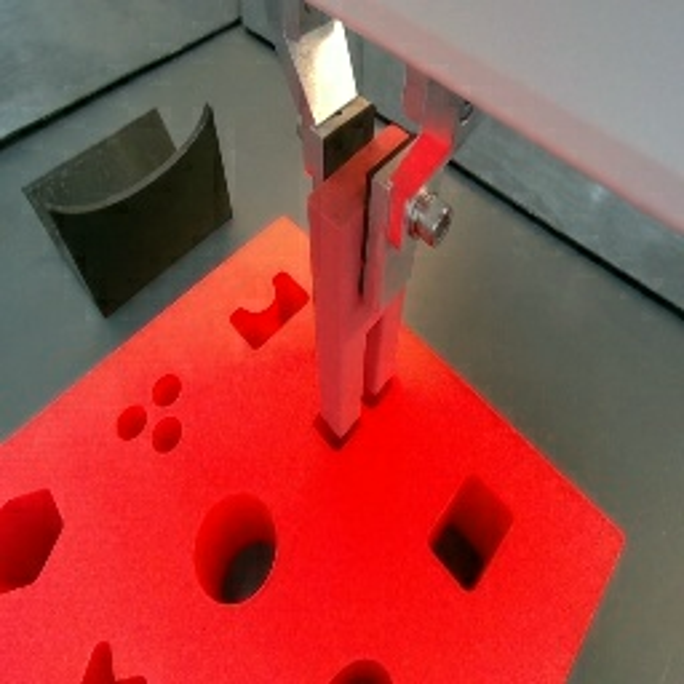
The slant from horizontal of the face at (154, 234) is 90°.
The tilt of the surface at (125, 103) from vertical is 90°.
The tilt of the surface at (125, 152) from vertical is 36°.
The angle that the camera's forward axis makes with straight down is 38°.
